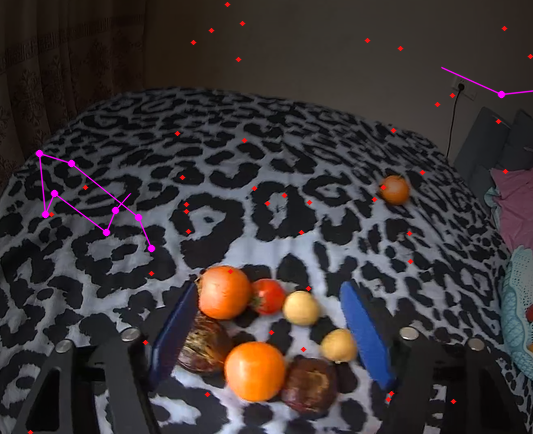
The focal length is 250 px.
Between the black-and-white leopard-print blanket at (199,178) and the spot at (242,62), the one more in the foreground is the black-and-white leopard-print blanket at (199,178).
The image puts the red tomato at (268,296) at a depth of 17.2 centimetres.
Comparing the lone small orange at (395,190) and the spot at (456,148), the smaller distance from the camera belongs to the lone small orange at (395,190).
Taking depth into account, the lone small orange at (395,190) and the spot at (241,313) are 23.0 centimetres apart.
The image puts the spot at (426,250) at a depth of 25.2 centimetres.
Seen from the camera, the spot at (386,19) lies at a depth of 72.0 centimetres.
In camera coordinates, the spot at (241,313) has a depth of 16.5 centimetres.
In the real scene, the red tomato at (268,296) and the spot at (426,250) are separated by 20.5 centimetres, point to point.
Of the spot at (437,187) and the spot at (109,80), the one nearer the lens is the spot at (437,187).
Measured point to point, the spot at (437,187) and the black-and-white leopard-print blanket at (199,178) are 37.0 centimetres apart.
